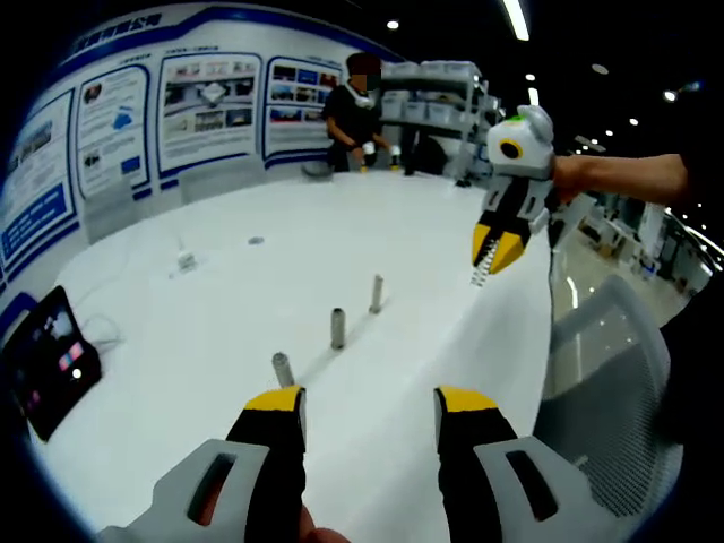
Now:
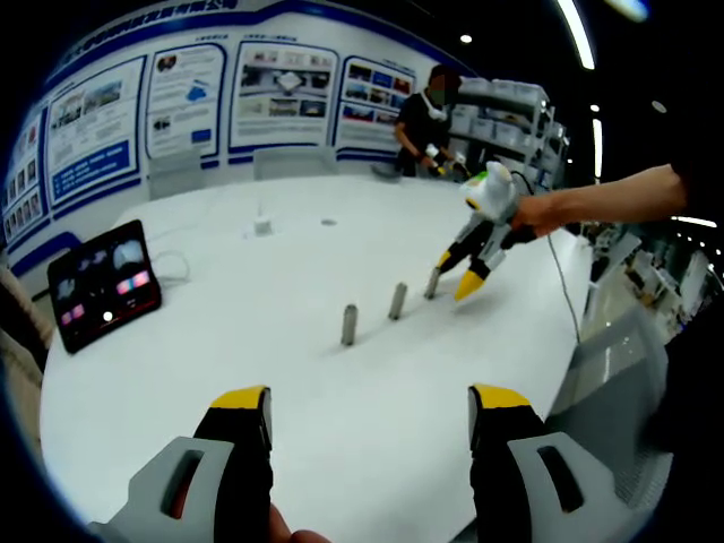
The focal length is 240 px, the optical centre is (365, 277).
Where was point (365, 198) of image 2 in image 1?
[297, 204]
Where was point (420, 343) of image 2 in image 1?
[373, 373]
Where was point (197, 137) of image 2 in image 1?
[127, 167]
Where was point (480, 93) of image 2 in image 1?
[409, 77]
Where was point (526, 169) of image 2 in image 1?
[464, 145]
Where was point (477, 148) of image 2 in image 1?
[411, 132]
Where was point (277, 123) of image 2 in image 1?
[205, 138]
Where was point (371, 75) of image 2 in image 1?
[296, 73]
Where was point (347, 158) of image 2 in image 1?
[278, 163]
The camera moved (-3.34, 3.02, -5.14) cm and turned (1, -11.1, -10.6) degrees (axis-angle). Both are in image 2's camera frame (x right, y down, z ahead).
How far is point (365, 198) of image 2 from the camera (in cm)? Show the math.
Same point in image 1: (297, 204)
Lens distortion: small
Without the rotation = (297, 204) rotated by (-1, 11.1, 10.6) degrees = (359, 204)
Shift in x = 359 - 365 = -6 px, too small to triangulate
Depth: about 83.1 cm
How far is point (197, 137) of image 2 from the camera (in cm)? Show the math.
Same point in image 1: (127, 167)
Lens distortion: too large to triangulate
Depth: about 133.6 cm
